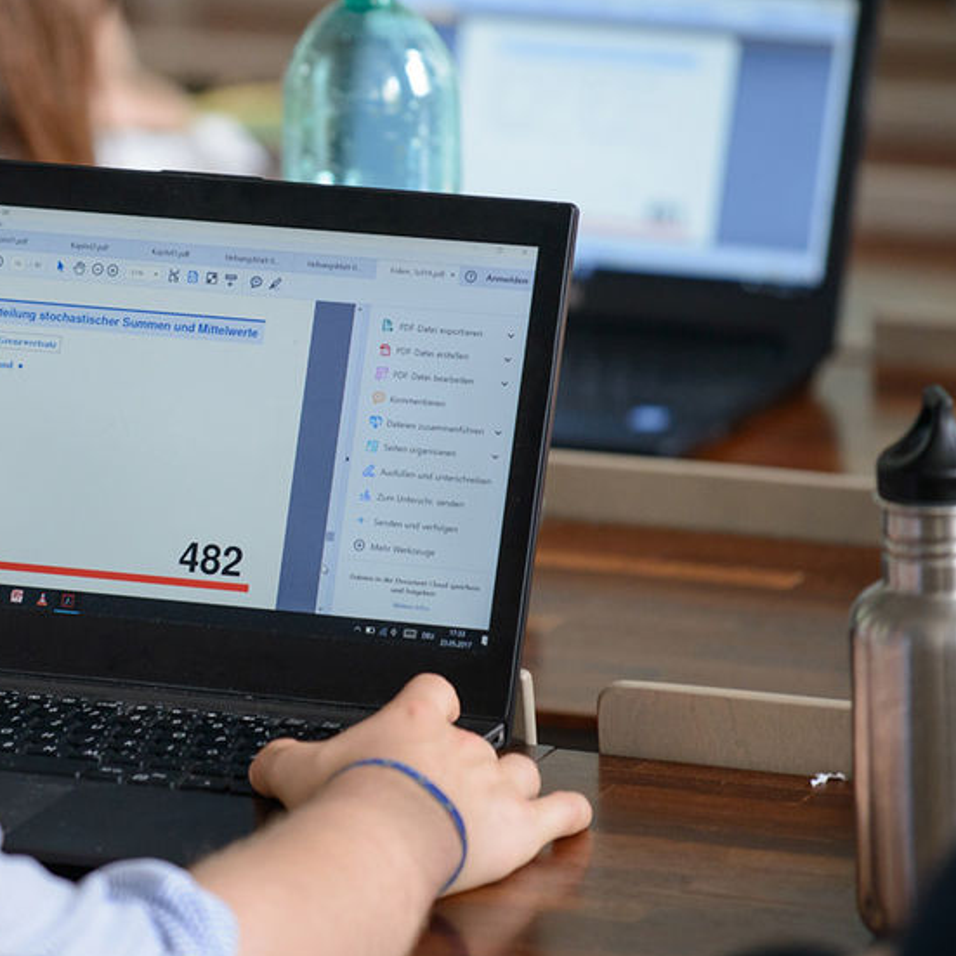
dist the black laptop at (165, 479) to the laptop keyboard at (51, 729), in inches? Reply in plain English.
In the real scene, the black laptop at (165, 479) and the laptop keyboard at (51, 729) are separated by 5.1 inches, point to point.
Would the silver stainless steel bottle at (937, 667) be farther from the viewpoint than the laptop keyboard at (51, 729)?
no
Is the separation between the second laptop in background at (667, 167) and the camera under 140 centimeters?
no
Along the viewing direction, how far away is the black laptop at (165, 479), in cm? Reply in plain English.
The camera is separated from the black laptop at (165, 479) by 172.0 centimeters.
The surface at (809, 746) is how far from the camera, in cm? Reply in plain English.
The range from the camera to the surface at (809, 746) is 165.3 centimeters.
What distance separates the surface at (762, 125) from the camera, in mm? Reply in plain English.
From where the picture was taken, the surface at (762, 125) is about 2510 millimeters away.
